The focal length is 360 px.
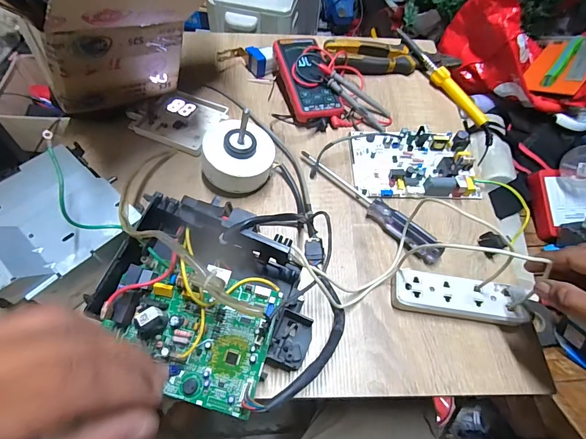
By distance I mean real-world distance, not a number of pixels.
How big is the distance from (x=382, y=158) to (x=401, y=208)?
0.267 feet

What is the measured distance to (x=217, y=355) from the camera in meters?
0.336

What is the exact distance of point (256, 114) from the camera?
0.548 meters

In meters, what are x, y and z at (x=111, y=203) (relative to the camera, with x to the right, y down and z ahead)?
(-0.198, -0.018, 0.389)

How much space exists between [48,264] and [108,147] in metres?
0.213

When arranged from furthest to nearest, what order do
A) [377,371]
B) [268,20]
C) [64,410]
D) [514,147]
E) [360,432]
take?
1. [268,20]
2. [514,147]
3. [360,432]
4. [377,371]
5. [64,410]

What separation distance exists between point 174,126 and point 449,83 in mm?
435

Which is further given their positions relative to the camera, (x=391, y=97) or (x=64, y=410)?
(x=391, y=97)

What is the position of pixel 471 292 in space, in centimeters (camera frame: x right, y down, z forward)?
(20.0, 8.2, 40.0)

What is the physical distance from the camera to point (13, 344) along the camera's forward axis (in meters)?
0.161

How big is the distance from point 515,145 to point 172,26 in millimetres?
822

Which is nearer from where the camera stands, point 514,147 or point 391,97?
point 391,97

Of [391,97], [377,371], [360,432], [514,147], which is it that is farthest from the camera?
[514,147]

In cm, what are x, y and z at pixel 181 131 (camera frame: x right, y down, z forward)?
(-16.0, -12.7, 51.3)

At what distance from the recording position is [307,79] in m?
0.537

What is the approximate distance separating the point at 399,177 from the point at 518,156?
621 millimetres

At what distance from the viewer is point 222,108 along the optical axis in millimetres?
535

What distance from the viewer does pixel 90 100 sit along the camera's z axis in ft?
1.525

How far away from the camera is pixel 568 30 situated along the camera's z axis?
111.3 centimetres

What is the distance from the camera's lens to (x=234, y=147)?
17.16 inches

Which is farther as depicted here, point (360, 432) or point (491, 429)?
point (491, 429)

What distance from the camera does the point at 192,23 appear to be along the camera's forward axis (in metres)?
1.315

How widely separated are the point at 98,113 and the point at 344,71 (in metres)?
0.383
